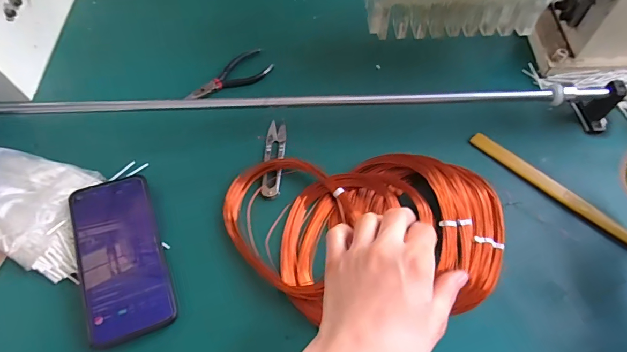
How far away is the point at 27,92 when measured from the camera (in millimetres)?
496

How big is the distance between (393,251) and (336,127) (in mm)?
272

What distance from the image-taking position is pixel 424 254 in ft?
0.809

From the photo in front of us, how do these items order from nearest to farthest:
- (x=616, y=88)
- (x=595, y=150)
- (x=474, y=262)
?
(x=474, y=262), (x=616, y=88), (x=595, y=150)

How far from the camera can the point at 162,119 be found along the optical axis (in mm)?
451

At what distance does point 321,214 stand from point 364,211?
4.4 cm

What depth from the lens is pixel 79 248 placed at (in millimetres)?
376

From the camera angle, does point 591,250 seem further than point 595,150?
No

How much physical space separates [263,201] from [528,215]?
0.907 feet

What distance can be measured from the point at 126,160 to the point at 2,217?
0.412 ft

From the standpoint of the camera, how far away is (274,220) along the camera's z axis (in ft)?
1.314

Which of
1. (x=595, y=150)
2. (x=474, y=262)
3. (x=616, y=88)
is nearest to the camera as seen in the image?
(x=474, y=262)

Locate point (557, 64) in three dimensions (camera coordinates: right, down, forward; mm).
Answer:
(299, -137, 475)

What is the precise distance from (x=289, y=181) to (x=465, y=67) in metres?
0.272

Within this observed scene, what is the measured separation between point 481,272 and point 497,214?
6.6 centimetres

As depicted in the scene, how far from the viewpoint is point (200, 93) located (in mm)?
479

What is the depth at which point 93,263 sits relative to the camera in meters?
0.371

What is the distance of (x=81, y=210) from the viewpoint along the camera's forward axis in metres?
0.396

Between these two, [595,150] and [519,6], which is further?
[595,150]

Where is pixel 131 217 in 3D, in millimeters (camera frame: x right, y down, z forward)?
(-187, 43, 397)

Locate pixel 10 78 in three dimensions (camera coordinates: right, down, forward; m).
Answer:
(-0.370, -0.120, 0.473)

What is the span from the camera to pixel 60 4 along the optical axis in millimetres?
557

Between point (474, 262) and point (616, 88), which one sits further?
point (616, 88)
